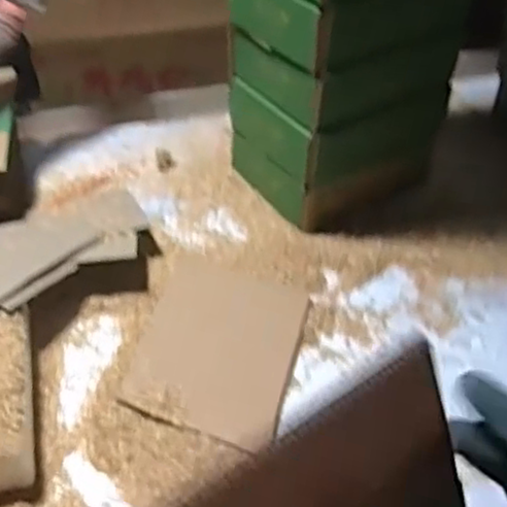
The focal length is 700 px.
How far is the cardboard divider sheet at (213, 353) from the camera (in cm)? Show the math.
Opposite edges: (247, 272), (190, 430)
True size ≈ 20.9 cm
Size in the image = √((247 - 190)² + (430 - 272)²) = 168 px
Depth = focal length · true size / size in the image = 700 · 20.9 / 168 = 87.1 cm
